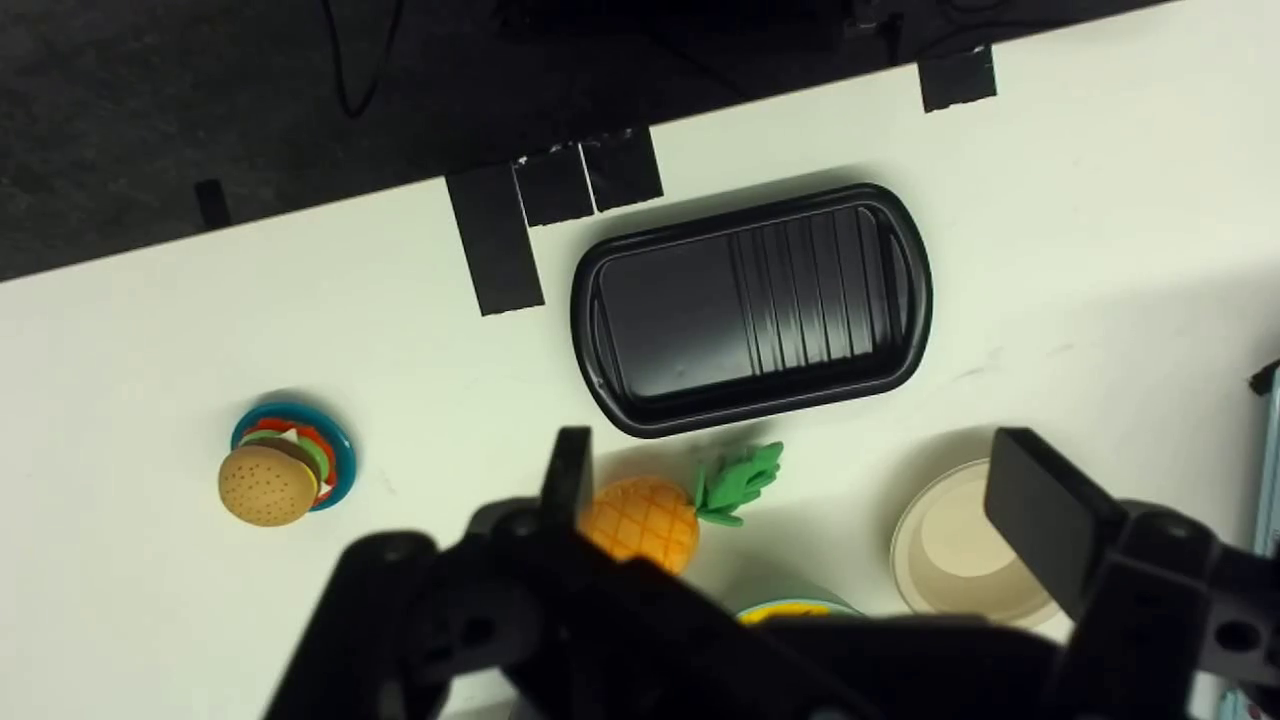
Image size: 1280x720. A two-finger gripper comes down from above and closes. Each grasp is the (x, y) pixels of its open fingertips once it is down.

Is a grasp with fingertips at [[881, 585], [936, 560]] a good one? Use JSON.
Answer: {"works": true}

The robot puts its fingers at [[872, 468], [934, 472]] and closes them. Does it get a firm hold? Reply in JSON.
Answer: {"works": false, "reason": "finger_hits_object"}

